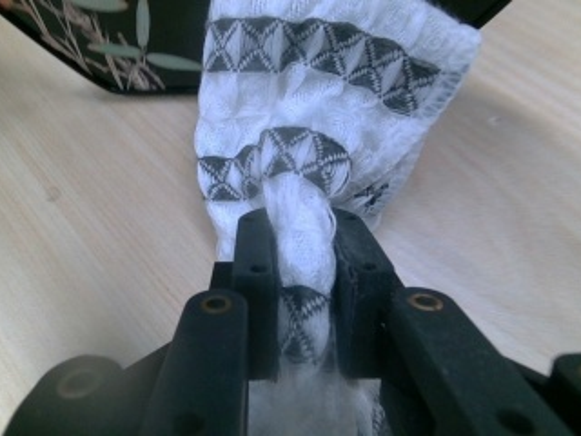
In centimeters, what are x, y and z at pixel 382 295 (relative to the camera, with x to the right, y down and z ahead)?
(1.8, 1.5, 7.8)

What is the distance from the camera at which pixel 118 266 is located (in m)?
0.132

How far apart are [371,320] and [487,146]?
0.091 m

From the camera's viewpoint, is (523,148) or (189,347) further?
(523,148)

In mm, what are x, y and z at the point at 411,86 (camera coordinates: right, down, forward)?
(29, -31, 96)

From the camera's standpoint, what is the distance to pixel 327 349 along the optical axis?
0.084 meters

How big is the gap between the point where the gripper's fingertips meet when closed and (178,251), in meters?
0.043

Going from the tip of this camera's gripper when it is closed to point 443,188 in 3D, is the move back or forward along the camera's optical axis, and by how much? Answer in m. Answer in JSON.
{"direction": "forward", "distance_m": 0.022}

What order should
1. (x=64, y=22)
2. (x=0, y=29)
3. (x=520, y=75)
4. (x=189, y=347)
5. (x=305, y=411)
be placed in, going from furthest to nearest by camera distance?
(x=0, y=29), (x=520, y=75), (x=64, y=22), (x=305, y=411), (x=189, y=347)

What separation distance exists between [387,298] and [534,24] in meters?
0.140

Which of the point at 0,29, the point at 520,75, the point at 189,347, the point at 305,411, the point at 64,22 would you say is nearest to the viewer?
the point at 189,347

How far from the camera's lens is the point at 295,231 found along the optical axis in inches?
3.50

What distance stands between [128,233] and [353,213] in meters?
0.082

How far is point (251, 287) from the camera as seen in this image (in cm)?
7.6

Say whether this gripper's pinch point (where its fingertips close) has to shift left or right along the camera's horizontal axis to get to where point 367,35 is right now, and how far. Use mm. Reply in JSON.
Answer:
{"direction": "right", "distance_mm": 18}

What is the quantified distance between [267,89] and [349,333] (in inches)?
2.56

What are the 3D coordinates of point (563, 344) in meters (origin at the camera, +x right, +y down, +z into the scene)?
(0.077, 0.036, 0.117)

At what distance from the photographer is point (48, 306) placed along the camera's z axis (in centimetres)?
12.8

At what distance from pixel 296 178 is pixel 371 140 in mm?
22

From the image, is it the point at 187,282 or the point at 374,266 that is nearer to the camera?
the point at 374,266

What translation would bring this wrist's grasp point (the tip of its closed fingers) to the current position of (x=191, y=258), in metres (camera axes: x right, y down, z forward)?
(-0.034, 0.005, 0.019)

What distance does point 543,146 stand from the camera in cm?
13.8

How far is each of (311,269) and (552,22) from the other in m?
0.146

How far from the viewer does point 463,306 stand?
12.1 centimetres

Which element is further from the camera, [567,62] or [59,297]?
[567,62]

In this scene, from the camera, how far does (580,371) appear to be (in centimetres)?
6.0

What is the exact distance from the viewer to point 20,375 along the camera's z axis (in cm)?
12.1
